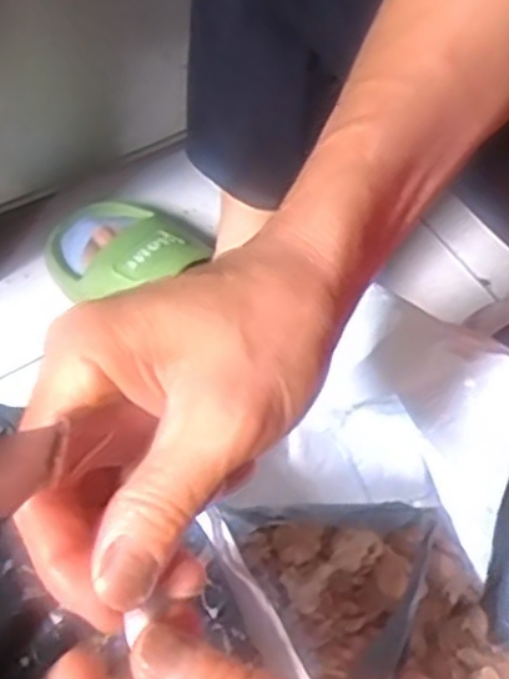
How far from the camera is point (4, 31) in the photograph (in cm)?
55.1

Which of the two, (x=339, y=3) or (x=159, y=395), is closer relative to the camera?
(x=159, y=395)

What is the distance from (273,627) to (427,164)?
211 millimetres

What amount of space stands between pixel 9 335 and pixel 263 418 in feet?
1.563

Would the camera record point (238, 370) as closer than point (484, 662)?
Yes

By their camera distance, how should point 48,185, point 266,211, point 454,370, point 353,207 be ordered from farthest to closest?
point 48,185
point 266,211
point 454,370
point 353,207

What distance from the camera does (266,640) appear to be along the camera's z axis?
37.8 centimetres

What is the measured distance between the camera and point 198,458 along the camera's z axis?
22.8cm

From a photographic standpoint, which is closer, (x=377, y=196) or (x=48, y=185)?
(x=377, y=196)

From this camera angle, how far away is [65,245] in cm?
67.2

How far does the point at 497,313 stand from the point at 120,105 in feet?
1.117

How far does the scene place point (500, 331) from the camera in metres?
0.630

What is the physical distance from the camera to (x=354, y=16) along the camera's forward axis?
412 millimetres

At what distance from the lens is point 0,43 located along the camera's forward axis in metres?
0.557

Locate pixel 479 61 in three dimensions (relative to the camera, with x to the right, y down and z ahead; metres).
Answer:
(0.077, -0.096, 0.292)

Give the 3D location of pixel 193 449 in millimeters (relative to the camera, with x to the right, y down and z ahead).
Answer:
(-17, 29, 228)

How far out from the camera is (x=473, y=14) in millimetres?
294

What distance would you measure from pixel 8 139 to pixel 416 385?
397 millimetres

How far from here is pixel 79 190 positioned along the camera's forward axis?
0.721 metres

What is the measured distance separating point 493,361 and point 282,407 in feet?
0.611

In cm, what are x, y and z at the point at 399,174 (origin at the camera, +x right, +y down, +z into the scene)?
(4.7, -5.5, 28.0)

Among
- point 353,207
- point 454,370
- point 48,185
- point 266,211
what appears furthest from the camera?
point 48,185

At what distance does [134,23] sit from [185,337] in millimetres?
473
